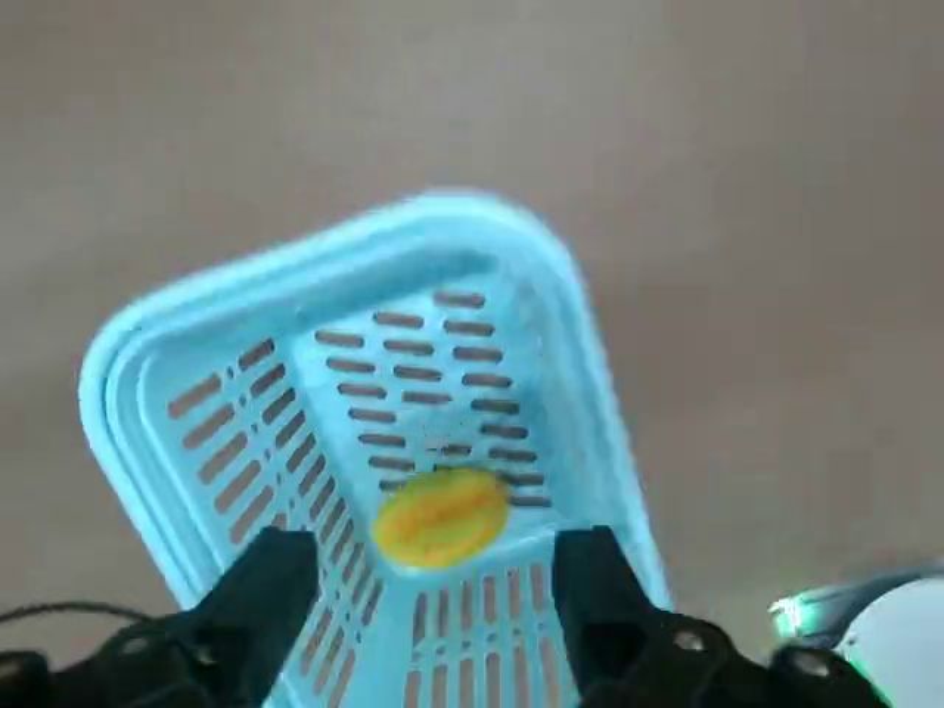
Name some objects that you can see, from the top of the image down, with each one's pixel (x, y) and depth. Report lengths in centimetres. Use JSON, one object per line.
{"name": "light blue plastic basket", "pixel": [295, 385], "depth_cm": 41.9}
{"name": "yellow oval object", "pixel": [440, 518], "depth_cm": 41.5}
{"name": "white round device", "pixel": [897, 640], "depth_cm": 44.6}

